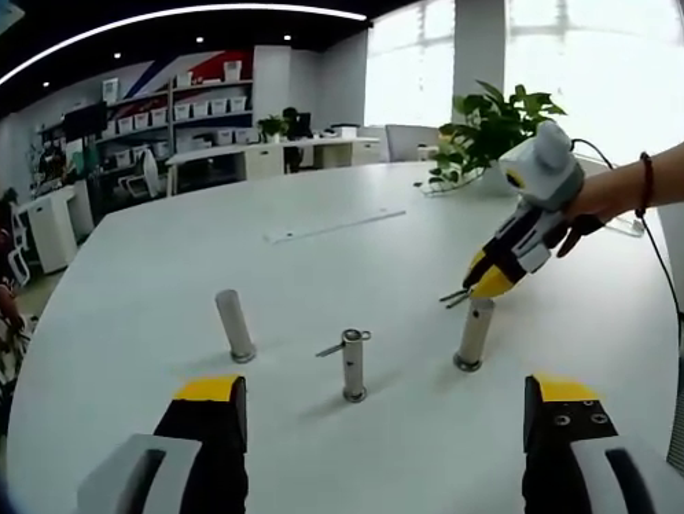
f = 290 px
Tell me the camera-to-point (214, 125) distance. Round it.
4.4m.
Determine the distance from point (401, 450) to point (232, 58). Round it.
The distance is about 6.0m.
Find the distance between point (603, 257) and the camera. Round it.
Around 0.4m.
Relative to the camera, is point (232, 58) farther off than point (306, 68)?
No.
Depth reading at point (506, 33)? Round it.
Roughly 1.8m from the viewpoint.
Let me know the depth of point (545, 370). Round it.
The camera is 0.2m from point (545, 370).
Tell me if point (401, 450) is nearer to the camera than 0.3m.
Yes.
